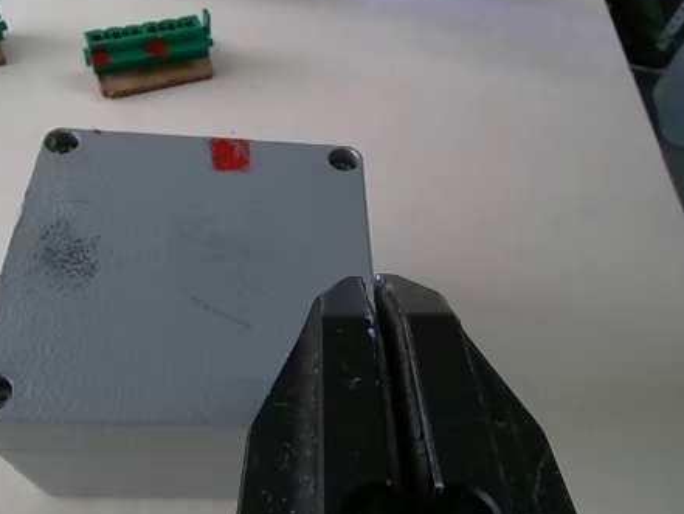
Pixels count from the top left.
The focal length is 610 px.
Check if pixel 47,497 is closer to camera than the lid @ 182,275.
No.

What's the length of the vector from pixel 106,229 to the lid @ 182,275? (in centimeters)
2.1

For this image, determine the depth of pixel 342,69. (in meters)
0.256

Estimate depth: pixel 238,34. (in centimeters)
25.8

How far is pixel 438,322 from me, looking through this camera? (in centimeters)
7.6

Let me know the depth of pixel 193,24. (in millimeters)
231

